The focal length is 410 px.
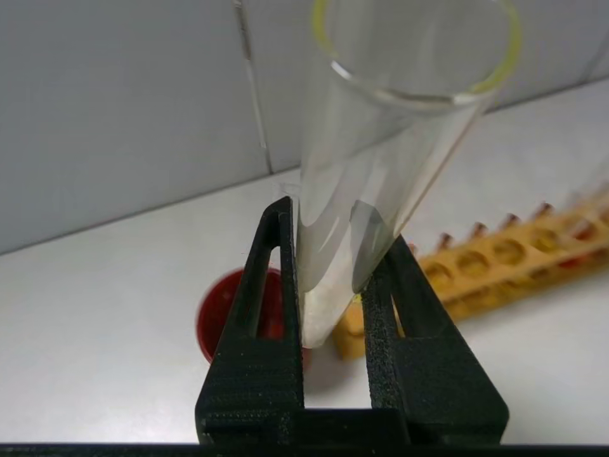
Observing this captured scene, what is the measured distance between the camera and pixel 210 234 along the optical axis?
0.426 meters

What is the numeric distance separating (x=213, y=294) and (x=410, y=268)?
0.220 metres

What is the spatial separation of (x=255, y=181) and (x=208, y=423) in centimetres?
40.2

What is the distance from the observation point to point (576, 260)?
36.3cm

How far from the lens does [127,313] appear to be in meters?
0.386

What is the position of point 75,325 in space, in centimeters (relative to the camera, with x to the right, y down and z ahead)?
(-21.9, 9.3, 38.1)

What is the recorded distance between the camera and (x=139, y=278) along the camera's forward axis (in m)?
0.405

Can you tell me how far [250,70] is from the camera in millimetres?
345

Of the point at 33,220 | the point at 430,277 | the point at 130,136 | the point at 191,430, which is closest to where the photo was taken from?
the point at 430,277

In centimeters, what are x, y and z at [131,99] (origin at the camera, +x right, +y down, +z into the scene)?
(-14.3, -10.7, 33.0)

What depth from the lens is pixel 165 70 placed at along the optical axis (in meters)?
0.320

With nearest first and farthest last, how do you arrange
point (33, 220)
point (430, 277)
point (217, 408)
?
1. point (217, 408)
2. point (430, 277)
3. point (33, 220)

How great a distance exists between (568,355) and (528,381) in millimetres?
43

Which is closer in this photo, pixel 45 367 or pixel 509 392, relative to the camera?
pixel 509 392

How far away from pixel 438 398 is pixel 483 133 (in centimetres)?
46.6

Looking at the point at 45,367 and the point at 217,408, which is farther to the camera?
the point at 45,367

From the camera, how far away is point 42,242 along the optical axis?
0.433 metres

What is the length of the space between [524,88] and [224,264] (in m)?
0.399

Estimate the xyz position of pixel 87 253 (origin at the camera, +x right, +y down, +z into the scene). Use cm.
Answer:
(-23.0, 2.6, 42.2)

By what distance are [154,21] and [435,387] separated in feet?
1.008

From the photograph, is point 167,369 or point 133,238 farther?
point 133,238

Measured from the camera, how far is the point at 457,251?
0.303 metres

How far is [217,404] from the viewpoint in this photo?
0.228ft
